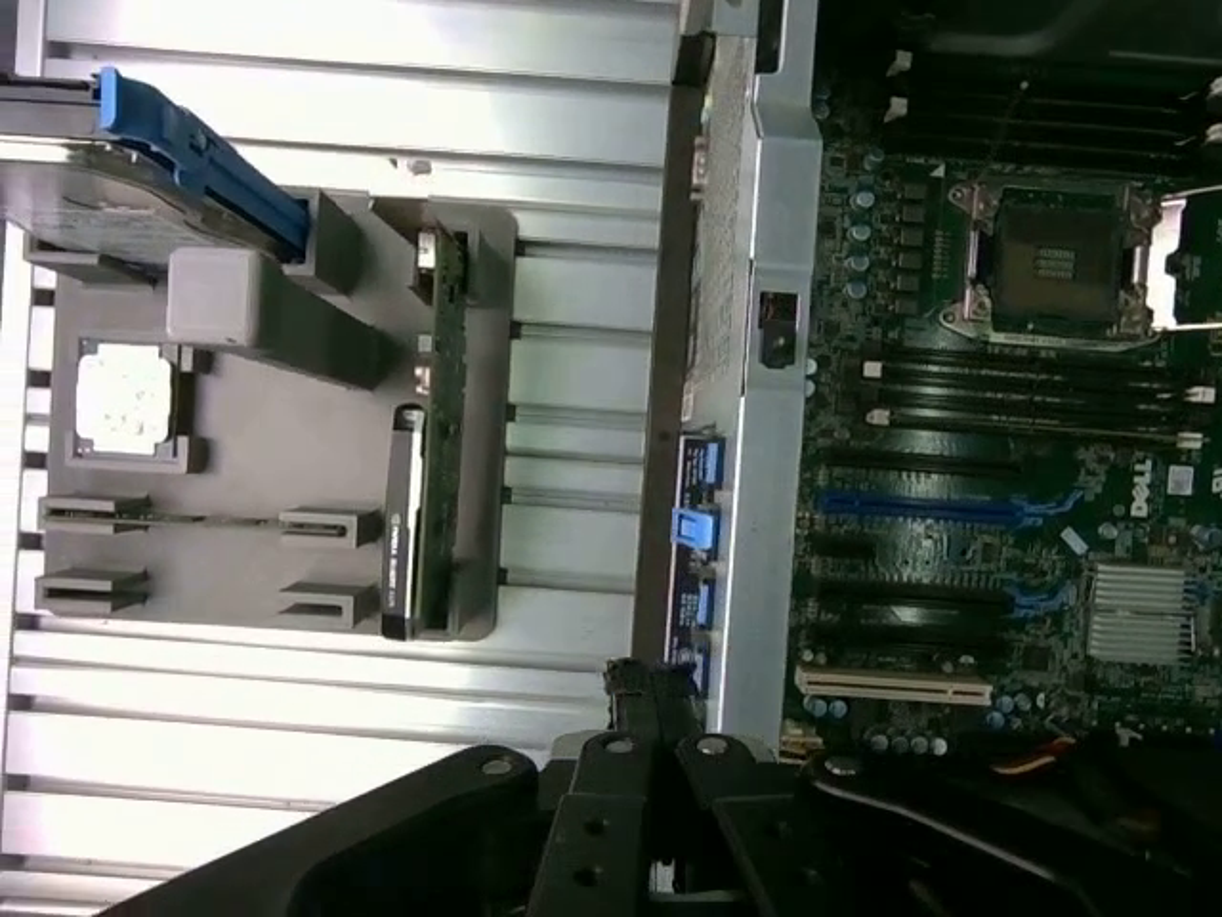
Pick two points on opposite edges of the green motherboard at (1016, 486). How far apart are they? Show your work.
True size ≈ 25.7 cm
Endpoints: (1002, 731), (1036, 169)
Size in the image = √((1036 - 1002)² + (731 - 169)²) = 563 px
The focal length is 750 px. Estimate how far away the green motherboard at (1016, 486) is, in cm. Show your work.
Distance = focal length · true size / size in the image = 750 · 25.7 / 563 = 34.2 cm
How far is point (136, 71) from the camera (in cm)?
36.4
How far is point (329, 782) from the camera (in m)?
0.367
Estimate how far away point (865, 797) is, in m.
0.094
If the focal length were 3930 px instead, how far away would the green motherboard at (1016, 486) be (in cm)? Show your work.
Distance = focal length · true size / size in the image = 3930 · 25.7 / 563 = 179.4 cm
